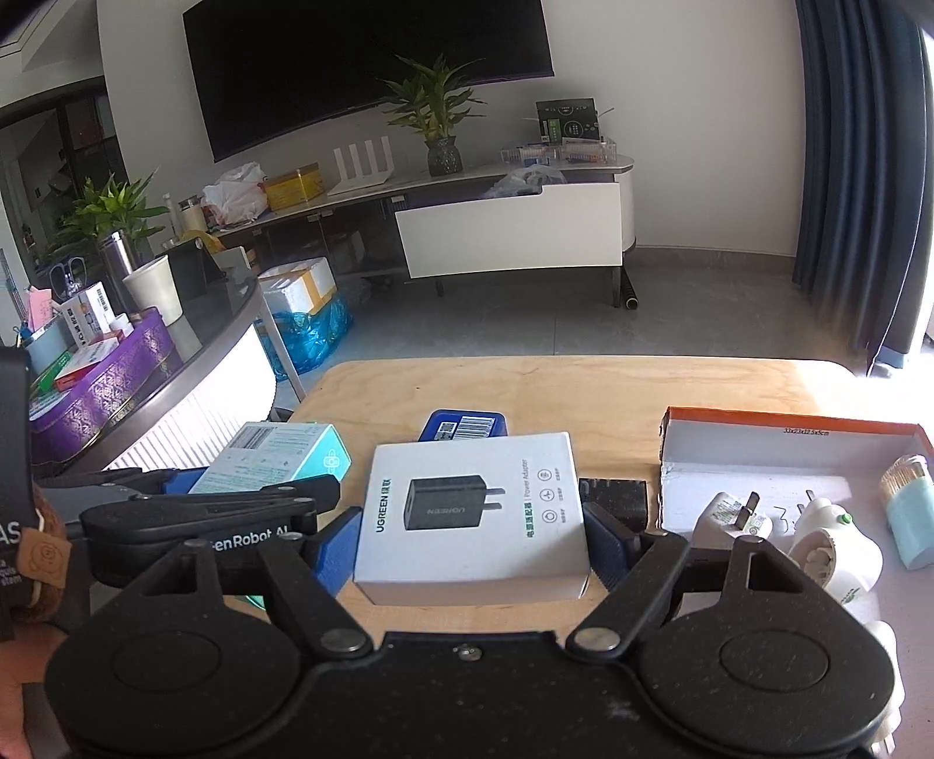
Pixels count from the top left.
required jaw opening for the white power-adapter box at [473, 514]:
6 cm
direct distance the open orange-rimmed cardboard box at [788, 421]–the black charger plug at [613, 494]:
13 cm
